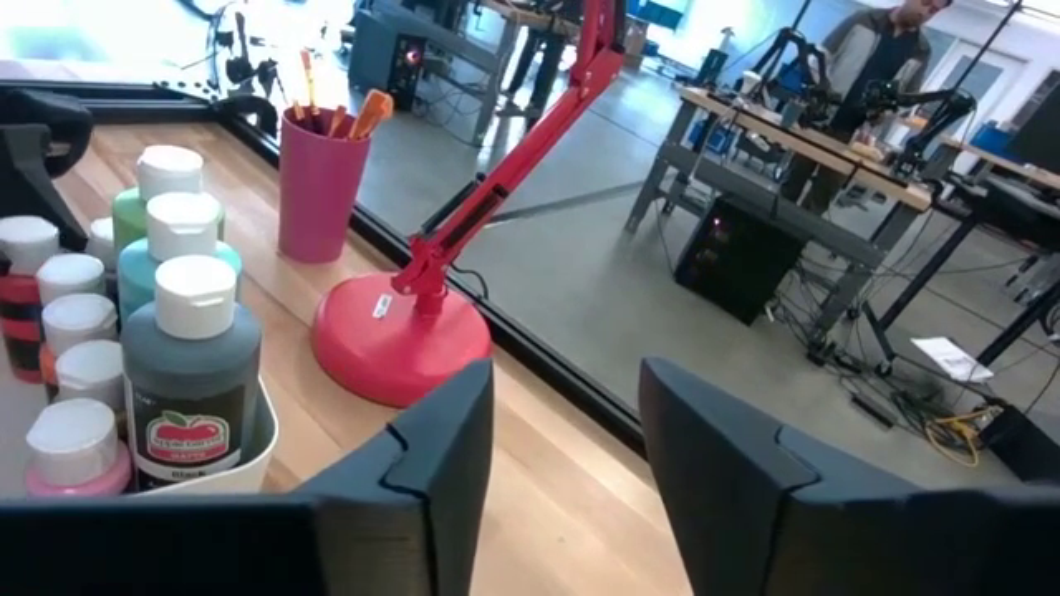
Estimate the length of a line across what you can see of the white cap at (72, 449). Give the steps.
Physical size ≈ 3.2 cm
Opposite edges: (66, 402), (78, 484)
Apparent size = sqrt((78 - 66)^2 + (484 - 402)^2) = 83 px
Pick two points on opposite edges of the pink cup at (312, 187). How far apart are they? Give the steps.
Physical size ≈ 6.4 cm
Opposite edges: (280, 184), (354, 192)
Apparent size = sqrt((354 - 280)^2 + (192 - 184)^2) = 74 px
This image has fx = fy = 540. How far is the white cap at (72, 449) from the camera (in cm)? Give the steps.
Distance = focal length * physical size / apparent size = 540 * 3.2 / 83 = 20.8 cm
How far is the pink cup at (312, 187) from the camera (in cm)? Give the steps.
Distance = focal length * physical size / apparent size = 540 * 6.4 / 74 = 46.7 cm
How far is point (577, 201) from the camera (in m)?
3.232
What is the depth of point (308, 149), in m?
0.452
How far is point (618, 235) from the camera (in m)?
2.994
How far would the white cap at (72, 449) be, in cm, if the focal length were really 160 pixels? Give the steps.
Distance = focal length * physical size / apparent size = 160 * 3.2 / 83 = 6.2 cm
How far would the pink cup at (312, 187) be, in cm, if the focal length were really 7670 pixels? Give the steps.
Distance = focal length * physical size / apparent size = 7670 * 6.4 / 74 = 663.4 cm
